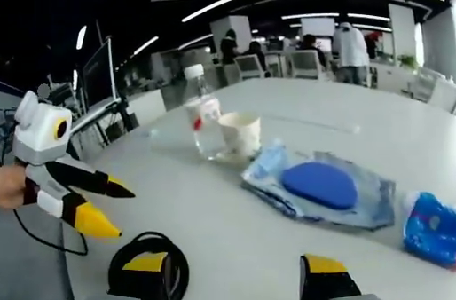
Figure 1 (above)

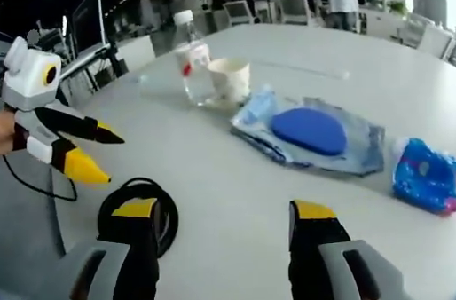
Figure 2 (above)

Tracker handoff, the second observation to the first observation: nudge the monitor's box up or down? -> down
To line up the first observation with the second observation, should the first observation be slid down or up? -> up
